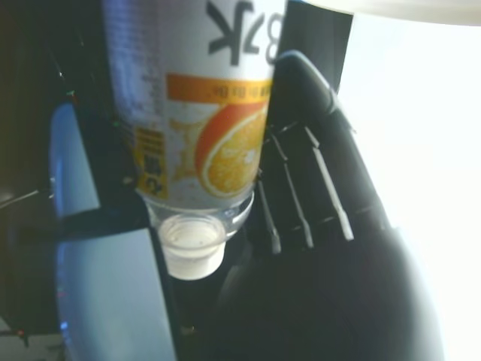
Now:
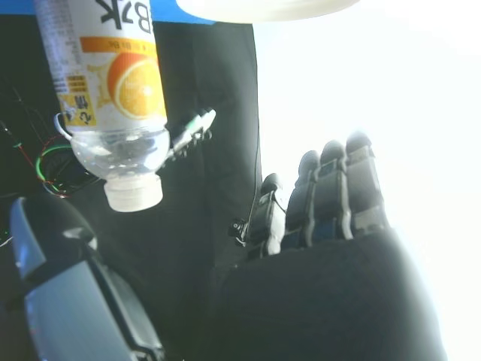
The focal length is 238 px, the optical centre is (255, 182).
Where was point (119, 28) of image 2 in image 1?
[234, 63]
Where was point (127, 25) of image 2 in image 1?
[248, 57]
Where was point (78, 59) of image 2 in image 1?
[158, 108]
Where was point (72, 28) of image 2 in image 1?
[157, 55]
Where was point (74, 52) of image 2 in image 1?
[154, 95]
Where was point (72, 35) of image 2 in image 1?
[155, 68]
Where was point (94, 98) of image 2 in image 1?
[171, 166]
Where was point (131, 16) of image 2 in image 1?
[258, 42]
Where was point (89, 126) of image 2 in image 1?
[158, 198]
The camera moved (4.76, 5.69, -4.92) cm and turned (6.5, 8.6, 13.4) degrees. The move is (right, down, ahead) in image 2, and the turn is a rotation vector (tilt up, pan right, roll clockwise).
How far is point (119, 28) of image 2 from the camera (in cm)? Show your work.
Match in image 1: (234, 63)
Lens distortion: too large to triangulate
Depth: about 11.8 cm
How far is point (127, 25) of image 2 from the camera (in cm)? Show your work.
Match in image 1: (248, 57)
Lens distortion: too large to triangulate
Depth: about 12.0 cm
